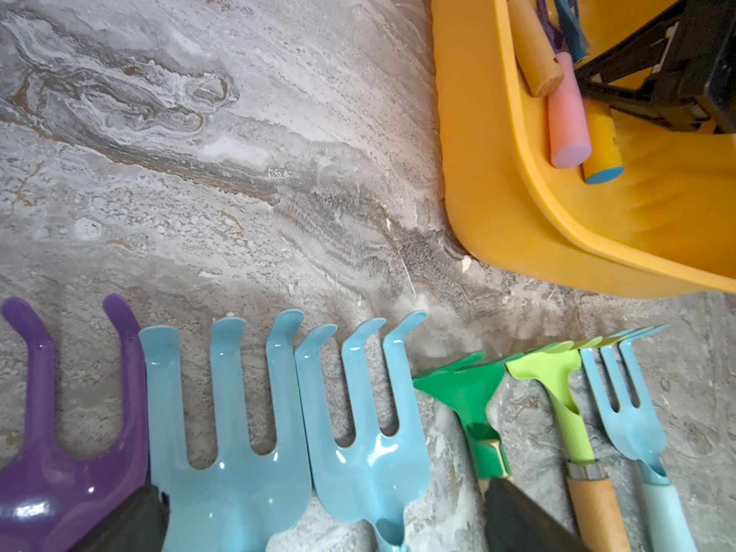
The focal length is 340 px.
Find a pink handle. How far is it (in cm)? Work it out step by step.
Location: (565, 104)
Opposite edges: (564, 51), (572, 167)
Span in the image = sqrt((572 - 564)**2 + (167 - 51)**2) = 116 px
Real span ~ 9.3 cm
Distance from the camera = focal length * real span / span in the image = 340 * 9.3 / 116 = 27.3 cm
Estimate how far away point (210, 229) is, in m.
0.165
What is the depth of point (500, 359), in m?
0.208
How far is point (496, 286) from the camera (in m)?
0.227
